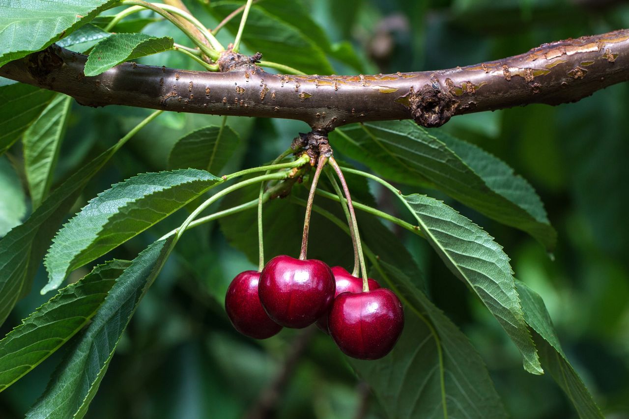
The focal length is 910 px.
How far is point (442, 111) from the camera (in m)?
0.306
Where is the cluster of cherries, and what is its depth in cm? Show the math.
Position in the image: (317, 305)
Endpoints: (229, 287), (402, 322)
Span in the image = √((402 − 229)² + (322 − 287)²) = 177 px
Physical span ≈ 5.5 cm
Distance = focal length × physical span / span in the image = 910 × 5.5 / 177 = 28.3 cm
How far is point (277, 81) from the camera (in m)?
0.305
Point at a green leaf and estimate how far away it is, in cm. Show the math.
Position in the image: (447, 172)
Endpoints: (336, 130), (555, 232)
Span in the image = √((555 − 336)² + (232 − 130)²) = 242 px
Physical span ≈ 9.2 cm
Distance = focal length × physical span / span in the image = 910 × 9.2 / 242 = 34.6 cm
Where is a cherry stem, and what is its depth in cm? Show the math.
Position in the image: (354, 222)
Endpoints: (333, 158), (368, 290)
Span in the image = √((368 − 333)² + (290 − 158)²) = 137 px
Physical span ≈ 4.4 cm
Distance = focal length × physical span / span in the image = 910 × 4.4 / 137 = 29.2 cm
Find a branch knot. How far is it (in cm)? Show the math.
Position in the image: (432, 105)
Endpoints: (410, 105), (458, 105)
Span in the image = 458 − 410 = 48 px
Physical span ≈ 1.6 cm
Distance = focal length × physical span / span in the image = 910 × 1.6 / 48 = 30.3 cm
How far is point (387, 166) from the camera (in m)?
0.362
